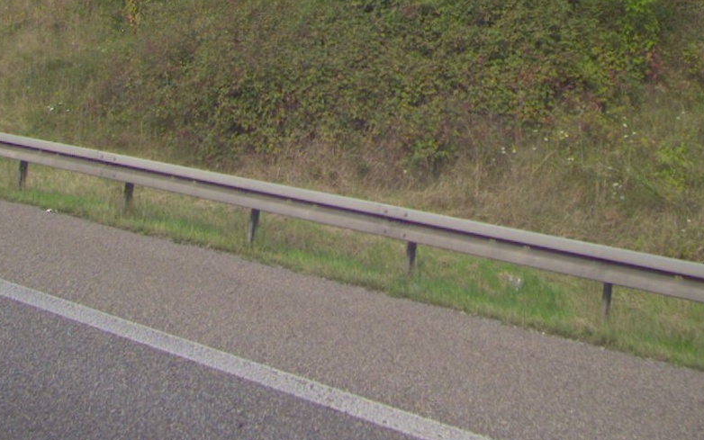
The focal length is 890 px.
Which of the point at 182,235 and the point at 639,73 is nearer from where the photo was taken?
the point at 182,235

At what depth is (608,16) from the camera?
16.1 m

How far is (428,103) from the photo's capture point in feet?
47.3

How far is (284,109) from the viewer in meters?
14.2

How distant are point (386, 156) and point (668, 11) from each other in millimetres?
5442

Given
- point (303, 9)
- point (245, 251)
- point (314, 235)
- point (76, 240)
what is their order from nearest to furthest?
point (76, 240) → point (245, 251) → point (314, 235) → point (303, 9)

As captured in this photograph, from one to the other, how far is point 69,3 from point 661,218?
16.3 m

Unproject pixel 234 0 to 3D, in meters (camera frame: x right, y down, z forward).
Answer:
(-2.46, -4.43, 18.29)

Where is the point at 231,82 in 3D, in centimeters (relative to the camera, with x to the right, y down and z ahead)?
(-195, -216, 1431)

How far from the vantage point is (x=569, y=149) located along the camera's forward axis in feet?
43.2

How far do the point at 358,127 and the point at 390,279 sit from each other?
224 inches

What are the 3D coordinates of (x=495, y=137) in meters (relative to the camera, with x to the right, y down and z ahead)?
(2.20, -1.22, 13.57)

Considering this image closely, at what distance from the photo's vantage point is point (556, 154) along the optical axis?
13.2 m

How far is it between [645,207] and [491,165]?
2321 mm

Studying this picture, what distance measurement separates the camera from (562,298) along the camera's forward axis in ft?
33.9

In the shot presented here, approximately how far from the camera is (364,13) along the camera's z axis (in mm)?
15838

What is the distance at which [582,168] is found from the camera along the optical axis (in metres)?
12.5

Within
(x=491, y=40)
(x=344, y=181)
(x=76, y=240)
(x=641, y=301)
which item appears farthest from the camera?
(x=491, y=40)

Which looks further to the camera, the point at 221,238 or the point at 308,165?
the point at 308,165

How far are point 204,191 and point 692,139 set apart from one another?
279 inches

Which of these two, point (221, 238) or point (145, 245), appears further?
point (221, 238)

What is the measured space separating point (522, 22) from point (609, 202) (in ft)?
13.1

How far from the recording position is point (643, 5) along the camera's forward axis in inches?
555
